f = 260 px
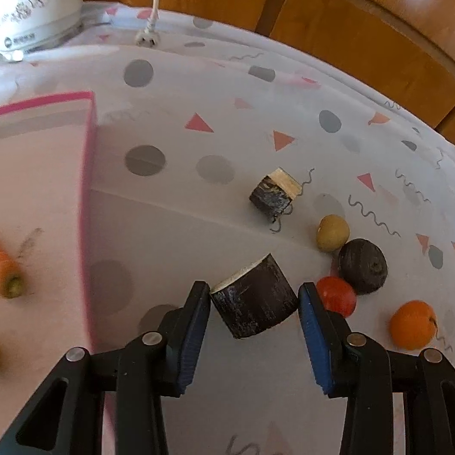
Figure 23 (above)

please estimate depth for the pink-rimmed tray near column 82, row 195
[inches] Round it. 5 inches.
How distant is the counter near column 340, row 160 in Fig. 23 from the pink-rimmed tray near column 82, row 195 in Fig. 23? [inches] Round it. 9 inches.
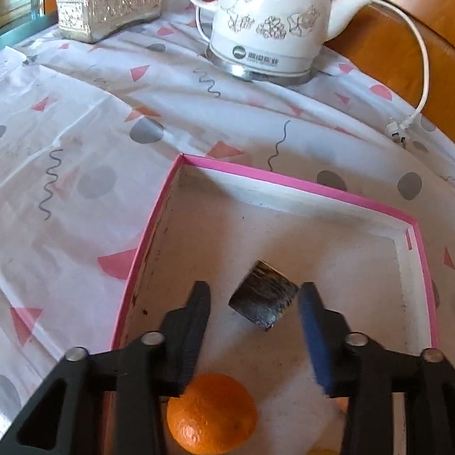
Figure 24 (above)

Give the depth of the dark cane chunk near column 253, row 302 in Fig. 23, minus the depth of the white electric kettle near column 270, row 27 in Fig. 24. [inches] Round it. -5 inches.
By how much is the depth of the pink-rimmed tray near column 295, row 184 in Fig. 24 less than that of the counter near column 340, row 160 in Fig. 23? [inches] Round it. 4 inches.
